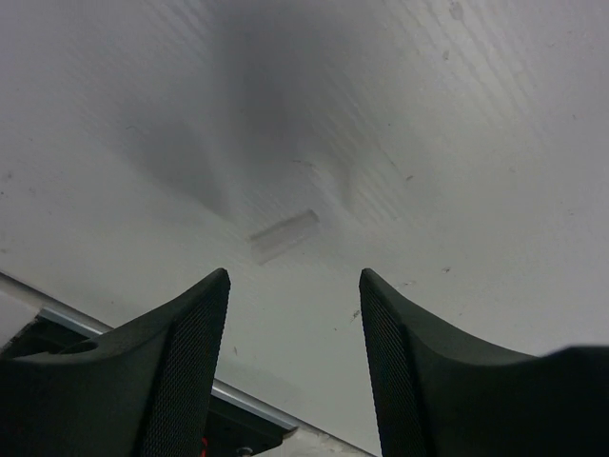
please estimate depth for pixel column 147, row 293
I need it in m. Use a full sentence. Pixel column 147, row 293 sits 0.198 meters from the camera.
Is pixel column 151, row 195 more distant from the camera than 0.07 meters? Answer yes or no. yes
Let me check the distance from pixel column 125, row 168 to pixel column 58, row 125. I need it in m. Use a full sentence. Taking depth into account, pixel column 125, row 168 and pixel column 58, row 125 are 0.027 meters apart.
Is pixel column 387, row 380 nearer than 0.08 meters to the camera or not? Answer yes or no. no
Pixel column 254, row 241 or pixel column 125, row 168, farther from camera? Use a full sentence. Depth comparison of pixel column 254, row 241 and pixel column 125, row 168: the farther is pixel column 254, row 241.
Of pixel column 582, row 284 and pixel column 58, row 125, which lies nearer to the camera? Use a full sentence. Between pixel column 582, row 284 and pixel column 58, row 125, the lens is nearest to pixel column 58, row 125.
